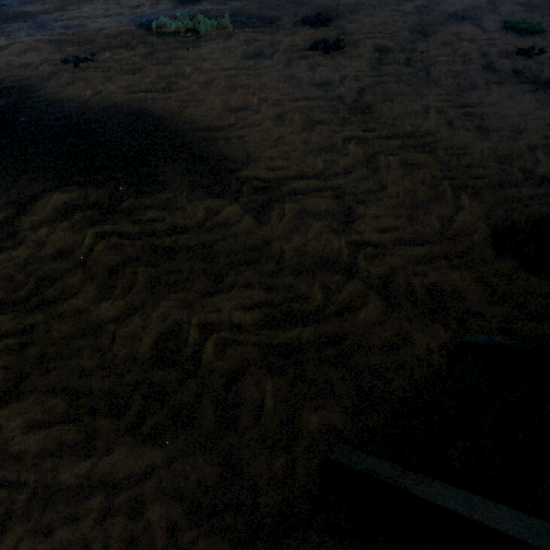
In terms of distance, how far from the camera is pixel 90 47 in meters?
7.74

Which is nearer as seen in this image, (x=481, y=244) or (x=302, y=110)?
(x=481, y=244)

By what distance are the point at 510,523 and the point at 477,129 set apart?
5090 mm

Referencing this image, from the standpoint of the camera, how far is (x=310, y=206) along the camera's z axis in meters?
4.31

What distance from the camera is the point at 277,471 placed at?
2.28 metres

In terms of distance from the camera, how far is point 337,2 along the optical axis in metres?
10.3

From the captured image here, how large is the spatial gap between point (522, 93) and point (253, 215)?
4574 mm

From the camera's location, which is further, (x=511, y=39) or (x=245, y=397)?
(x=511, y=39)

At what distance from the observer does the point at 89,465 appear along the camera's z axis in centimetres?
236

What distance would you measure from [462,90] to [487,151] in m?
1.85

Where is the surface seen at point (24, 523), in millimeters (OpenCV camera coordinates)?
(-1135, 1147, 2168)

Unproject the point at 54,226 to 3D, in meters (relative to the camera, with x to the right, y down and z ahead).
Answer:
(-1.72, -0.34, 4.13)

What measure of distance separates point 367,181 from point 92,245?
2484mm

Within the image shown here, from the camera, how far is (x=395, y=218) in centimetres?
416

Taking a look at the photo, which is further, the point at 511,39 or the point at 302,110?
the point at 511,39

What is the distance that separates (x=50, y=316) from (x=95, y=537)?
162 centimetres

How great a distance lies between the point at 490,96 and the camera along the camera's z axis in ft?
20.9

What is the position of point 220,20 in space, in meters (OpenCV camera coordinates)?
(-0.80, -3.98, 8.59)

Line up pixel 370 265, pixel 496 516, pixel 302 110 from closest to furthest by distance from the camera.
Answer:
pixel 496 516 → pixel 370 265 → pixel 302 110

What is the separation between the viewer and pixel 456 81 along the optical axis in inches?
268

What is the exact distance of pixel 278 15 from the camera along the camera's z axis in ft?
30.5

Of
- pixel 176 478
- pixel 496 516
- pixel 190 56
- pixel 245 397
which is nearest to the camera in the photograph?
pixel 496 516

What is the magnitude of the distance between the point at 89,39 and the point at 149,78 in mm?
1888
